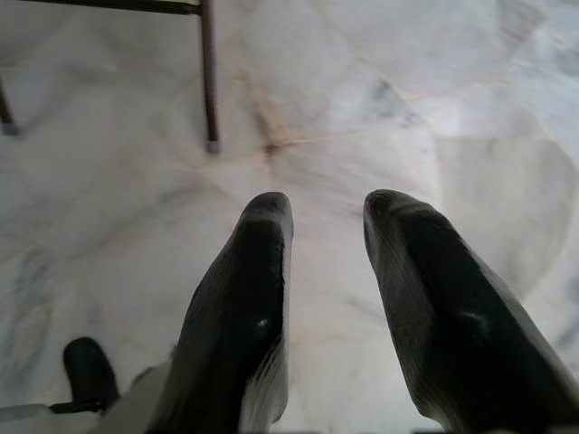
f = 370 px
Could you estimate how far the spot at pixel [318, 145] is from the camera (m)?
0.689 meters

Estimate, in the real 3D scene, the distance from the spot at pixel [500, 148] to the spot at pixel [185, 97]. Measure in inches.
25.0 inches

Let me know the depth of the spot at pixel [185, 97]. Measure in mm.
754 millimeters

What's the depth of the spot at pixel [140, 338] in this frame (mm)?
656 millimeters

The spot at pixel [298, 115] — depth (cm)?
70.3 centimeters

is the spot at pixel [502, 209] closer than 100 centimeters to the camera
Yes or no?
yes

